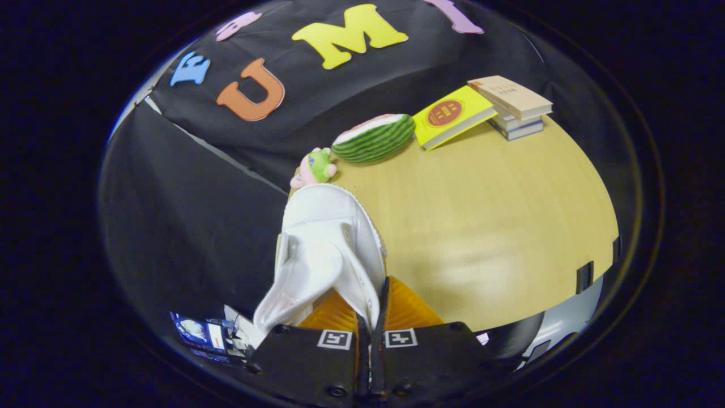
Prompt: Could you estimate how far the table located at column 482, row 215 is from the camera?
Response: The table located at column 482, row 215 sits about 14.6 inches away.

Prompt: Let me know the depth of the spot at column 260, row 287.
Response: I'd say 34.8 inches.

Prompt: What depth does the camera see the spot at column 419, row 96 at?
Response: 24.1 inches, roughly.

